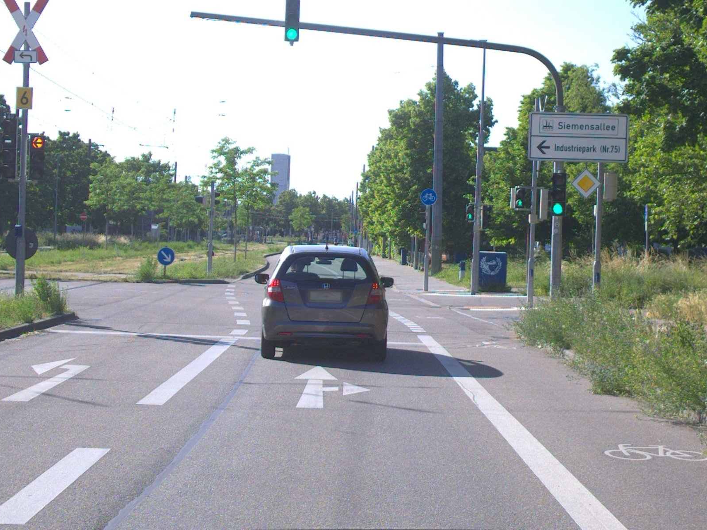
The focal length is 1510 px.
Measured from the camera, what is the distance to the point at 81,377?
1657 centimetres

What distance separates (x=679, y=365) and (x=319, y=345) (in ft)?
20.2

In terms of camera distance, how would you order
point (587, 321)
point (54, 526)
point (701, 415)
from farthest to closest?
point (587, 321) → point (701, 415) → point (54, 526)

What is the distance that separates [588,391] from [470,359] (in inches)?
182

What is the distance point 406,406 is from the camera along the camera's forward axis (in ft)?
48.1

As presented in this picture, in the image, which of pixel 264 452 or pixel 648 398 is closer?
pixel 264 452

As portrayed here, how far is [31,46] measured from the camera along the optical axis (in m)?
27.2

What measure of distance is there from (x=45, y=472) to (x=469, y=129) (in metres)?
70.8

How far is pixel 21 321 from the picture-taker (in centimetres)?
2324

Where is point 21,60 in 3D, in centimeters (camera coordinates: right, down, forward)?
(-596, -364, 2720)

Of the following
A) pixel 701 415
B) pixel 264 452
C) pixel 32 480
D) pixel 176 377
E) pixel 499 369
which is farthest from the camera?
pixel 499 369

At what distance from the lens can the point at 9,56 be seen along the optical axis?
27.1m

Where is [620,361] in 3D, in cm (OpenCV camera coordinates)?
(326, 117, 1844)

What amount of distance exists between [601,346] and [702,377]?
18.2 feet

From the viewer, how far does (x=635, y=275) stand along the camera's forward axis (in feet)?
157

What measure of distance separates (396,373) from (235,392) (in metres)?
3.21

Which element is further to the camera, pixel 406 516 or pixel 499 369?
pixel 499 369

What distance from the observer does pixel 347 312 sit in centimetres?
1884

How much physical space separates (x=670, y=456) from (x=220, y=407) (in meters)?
4.58

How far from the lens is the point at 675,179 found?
57085mm

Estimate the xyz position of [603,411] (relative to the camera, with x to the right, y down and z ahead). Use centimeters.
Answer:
(240, 140, 1451)

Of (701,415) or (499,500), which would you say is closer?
(499,500)

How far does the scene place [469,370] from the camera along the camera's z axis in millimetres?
19057
